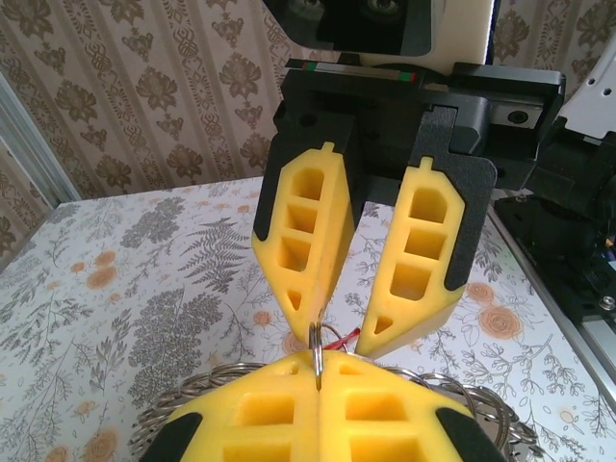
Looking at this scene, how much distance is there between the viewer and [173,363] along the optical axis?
39.2 centimetres

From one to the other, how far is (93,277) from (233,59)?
387mm

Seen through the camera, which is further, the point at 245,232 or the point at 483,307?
the point at 245,232

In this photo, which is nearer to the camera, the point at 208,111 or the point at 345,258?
the point at 345,258

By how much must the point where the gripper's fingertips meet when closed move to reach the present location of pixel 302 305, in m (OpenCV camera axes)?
(-0.005, -0.011, 0.025)

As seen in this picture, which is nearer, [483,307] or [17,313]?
[483,307]

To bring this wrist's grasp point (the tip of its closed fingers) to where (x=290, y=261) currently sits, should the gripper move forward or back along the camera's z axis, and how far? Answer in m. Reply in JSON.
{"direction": "forward", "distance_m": 0.037}

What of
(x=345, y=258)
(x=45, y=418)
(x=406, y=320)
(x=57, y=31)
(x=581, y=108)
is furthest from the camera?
(x=57, y=31)

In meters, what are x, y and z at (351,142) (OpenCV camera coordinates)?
(0.014, -0.031, 0.131)

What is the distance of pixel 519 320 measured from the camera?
0.375 meters

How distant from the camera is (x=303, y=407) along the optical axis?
0.066 m

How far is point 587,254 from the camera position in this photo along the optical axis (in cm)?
40.6

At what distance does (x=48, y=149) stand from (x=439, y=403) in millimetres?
810

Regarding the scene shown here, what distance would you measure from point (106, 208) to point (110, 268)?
0.566ft

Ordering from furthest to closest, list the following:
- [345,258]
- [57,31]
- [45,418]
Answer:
[57,31] > [45,418] > [345,258]

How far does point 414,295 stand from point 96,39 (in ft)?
2.147

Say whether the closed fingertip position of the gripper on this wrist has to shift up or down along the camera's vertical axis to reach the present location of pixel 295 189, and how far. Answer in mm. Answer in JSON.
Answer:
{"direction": "up", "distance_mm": 49}

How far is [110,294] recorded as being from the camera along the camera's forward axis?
1.593 feet

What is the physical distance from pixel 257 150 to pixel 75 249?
33.8 centimetres

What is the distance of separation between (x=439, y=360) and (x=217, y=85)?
52.5 centimetres

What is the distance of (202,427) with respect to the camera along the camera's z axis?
0.060 m

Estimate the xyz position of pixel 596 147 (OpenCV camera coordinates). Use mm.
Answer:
(253, -74, 329)

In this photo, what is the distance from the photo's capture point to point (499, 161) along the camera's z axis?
0.439 ft

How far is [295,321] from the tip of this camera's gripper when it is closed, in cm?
2.6

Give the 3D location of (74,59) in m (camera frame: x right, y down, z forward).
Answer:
(-0.372, -0.271, 0.584)

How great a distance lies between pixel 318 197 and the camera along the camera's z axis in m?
0.134

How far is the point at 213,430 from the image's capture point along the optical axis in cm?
5.9
